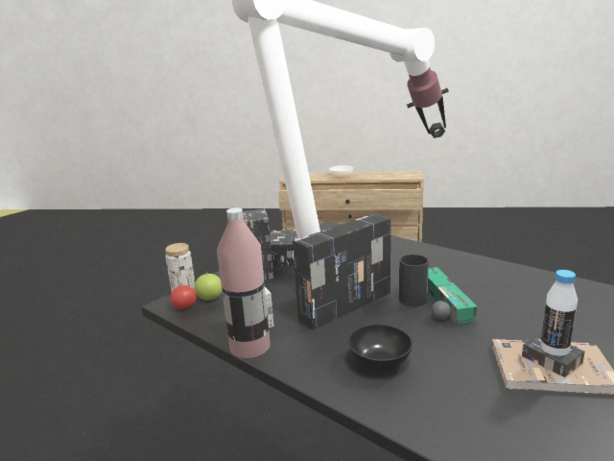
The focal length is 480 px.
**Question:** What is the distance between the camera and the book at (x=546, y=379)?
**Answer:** 0.863 metres

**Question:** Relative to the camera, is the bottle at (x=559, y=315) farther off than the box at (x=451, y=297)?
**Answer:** no

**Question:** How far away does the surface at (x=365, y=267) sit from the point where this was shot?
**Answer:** 1.146 metres

